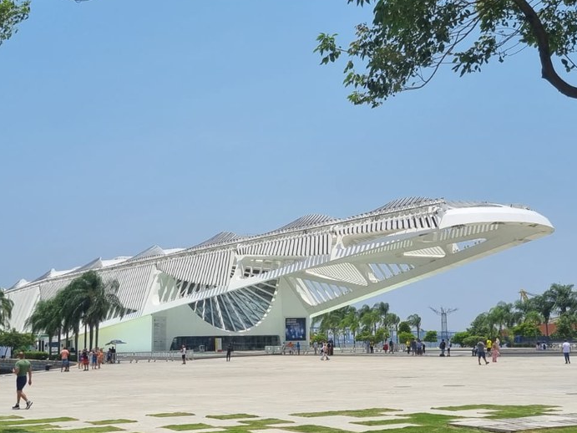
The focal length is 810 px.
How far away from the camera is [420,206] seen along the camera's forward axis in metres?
66.7

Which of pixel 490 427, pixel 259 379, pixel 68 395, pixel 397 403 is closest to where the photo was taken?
pixel 490 427

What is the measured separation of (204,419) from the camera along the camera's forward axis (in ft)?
51.5

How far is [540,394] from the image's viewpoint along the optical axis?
21.2 metres

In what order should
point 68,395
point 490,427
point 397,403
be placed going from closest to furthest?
point 490,427, point 397,403, point 68,395

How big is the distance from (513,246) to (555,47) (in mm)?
61313

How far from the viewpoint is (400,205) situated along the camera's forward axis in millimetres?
70053

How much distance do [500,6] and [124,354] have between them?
6980cm

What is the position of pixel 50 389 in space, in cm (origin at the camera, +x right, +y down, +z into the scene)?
(-837, 607, 2859)

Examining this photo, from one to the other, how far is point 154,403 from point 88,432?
7.40 metres

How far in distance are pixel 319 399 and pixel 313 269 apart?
5474 centimetres

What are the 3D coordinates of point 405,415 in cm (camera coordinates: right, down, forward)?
(234, 397, 1612)

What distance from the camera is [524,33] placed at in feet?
35.5

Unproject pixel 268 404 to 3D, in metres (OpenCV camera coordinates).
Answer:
(-0.47, 4.44, 19.06)

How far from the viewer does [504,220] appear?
61666 mm

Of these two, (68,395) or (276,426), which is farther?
(68,395)

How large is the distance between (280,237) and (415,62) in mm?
67230

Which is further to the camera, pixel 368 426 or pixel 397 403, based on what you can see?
pixel 397 403

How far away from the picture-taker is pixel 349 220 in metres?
72.2

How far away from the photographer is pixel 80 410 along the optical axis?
60.2 feet

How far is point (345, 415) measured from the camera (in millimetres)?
16254

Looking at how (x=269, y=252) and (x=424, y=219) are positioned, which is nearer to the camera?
(x=424, y=219)

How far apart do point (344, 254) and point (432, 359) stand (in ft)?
54.0
